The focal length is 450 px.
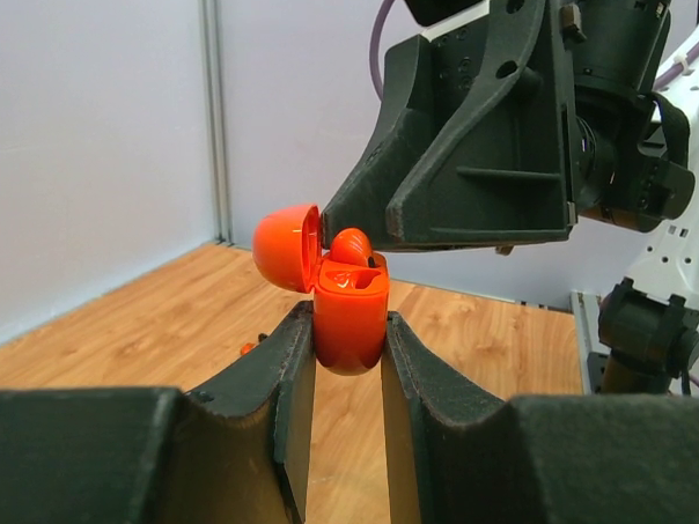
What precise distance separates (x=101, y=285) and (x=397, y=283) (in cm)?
50.2

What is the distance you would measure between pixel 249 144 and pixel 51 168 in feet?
1.27

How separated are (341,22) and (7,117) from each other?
52.9 centimetres

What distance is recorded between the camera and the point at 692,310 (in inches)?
16.91

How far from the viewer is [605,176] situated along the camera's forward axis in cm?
25.8

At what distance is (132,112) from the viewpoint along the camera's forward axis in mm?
750

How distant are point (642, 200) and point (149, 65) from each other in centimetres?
77.7

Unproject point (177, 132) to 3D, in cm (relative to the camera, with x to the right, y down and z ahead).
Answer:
(-32.7, -24.6, 85.5)

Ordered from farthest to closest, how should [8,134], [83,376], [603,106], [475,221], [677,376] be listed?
[8,134] > [83,376] > [677,376] > [603,106] > [475,221]

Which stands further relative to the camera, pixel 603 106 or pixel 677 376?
pixel 677 376

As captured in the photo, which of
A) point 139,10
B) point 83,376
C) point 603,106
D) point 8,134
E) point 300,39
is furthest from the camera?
point 300,39

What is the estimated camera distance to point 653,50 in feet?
0.79

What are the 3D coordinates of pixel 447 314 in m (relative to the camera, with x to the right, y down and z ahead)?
(0.153, 0.082, 0.710)

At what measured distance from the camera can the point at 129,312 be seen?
0.67 metres

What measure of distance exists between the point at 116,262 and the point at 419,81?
723 mm

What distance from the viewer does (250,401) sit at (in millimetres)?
71

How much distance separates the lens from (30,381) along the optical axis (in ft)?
1.71

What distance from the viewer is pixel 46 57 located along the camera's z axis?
0.60 metres

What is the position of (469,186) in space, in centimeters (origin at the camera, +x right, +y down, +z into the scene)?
(4.1, -2.6, 15.4)

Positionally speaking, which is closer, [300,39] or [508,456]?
[508,456]

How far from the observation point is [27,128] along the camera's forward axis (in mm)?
597

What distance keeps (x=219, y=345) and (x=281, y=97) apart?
0.51 meters

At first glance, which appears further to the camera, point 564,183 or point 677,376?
point 677,376
